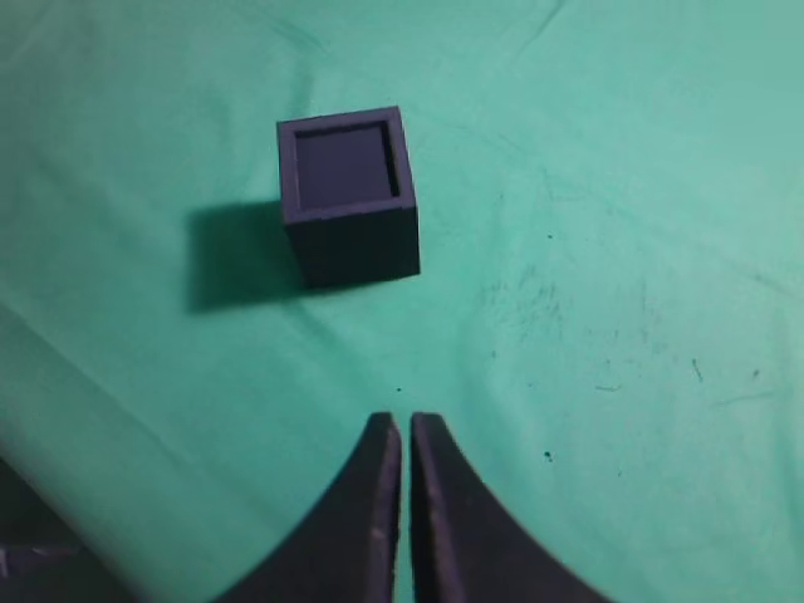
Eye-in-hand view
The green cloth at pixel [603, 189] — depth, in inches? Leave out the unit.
18.1
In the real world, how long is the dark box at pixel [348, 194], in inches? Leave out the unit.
4.4
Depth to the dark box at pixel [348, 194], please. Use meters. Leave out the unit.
0.376
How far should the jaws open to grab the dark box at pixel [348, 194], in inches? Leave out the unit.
3.1
